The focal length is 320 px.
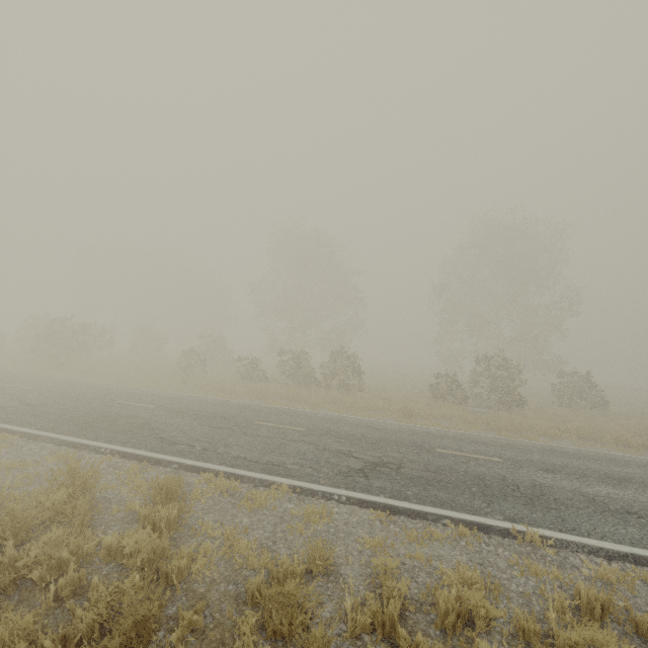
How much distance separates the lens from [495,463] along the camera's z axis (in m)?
8.86

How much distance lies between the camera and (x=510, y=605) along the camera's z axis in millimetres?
4094

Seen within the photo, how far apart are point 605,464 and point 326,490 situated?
352 inches

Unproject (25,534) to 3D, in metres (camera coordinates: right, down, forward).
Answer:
(-4.37, 3.08, 4.75)

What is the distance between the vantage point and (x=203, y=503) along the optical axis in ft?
19.7

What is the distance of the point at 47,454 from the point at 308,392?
12.6 metres

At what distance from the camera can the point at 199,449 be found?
8.26 meters

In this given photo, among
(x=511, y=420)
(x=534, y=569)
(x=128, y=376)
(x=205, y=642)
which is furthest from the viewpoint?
(x=128, y=376)

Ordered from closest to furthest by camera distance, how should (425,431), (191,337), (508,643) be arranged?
1. (508,643)
2. (425,431)
3. (191,337)

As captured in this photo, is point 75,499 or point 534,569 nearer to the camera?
point 534,569

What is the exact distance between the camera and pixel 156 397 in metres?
13.9

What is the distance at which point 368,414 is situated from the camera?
14531 mm

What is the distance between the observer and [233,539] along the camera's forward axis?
503cm

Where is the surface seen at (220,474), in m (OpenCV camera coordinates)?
(-2.23, 3.24, 6.98)

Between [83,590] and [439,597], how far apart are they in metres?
4.31

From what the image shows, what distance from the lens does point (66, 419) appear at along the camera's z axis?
384 inches

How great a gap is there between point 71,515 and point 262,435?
5.21 meters

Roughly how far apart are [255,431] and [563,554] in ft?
25.0

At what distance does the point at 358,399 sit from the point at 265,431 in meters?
8.33

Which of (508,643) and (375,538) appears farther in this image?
(375,538)

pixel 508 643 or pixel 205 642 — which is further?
pixel 508 643
